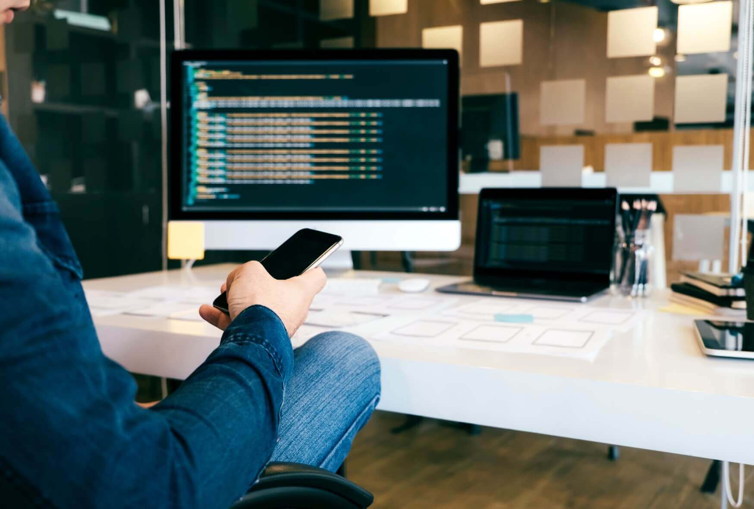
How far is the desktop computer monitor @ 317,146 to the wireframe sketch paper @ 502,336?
0.71 metres
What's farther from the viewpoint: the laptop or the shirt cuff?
the laptop
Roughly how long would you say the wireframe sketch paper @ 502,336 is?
0.36 metres
